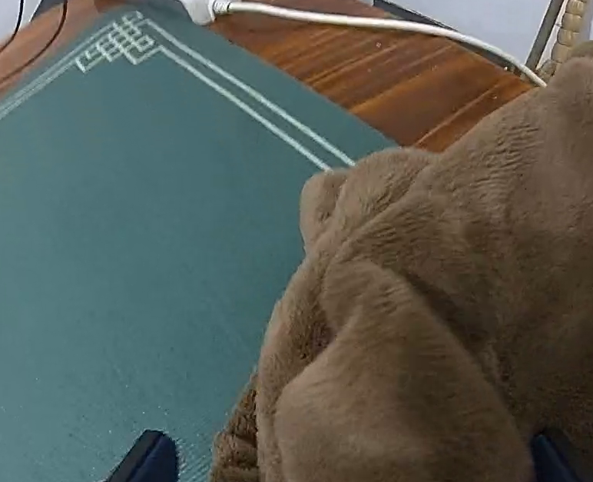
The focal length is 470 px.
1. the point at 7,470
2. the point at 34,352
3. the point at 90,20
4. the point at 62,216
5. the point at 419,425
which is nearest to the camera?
the point at 419,425

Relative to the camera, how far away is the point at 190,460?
0.607ft

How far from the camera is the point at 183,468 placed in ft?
0.60

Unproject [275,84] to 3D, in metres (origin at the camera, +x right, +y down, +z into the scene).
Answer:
(-0.017, -0.112, 0.324)

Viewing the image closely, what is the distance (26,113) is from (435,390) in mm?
429

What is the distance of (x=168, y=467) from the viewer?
0.10m

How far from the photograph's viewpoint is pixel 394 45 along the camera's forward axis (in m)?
0.34

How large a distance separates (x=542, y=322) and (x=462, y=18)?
51.07 inches

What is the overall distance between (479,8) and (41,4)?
152.7 centimetres

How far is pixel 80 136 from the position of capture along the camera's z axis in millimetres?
332

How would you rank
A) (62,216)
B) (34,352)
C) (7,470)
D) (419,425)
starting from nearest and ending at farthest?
(419,425) < (7,470) < (34,352) < (62,216)

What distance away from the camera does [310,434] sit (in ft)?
0.29

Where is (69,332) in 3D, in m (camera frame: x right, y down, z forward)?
(-0.124, 0.045, 0.233)

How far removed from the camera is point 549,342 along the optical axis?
0.10 metres

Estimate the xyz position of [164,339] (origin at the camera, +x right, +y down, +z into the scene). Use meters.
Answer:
(-0.065, 0.046, 0.222)

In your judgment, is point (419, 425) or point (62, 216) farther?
point (62, 216)

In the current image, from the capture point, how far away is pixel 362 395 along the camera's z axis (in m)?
0.09

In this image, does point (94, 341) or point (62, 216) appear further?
point (62, 216)

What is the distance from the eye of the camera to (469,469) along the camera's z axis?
81mm

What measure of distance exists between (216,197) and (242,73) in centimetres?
12.2

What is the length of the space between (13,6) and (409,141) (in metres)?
1.79

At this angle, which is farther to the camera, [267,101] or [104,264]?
[267,101]

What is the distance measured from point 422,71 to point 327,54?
2.86 inches
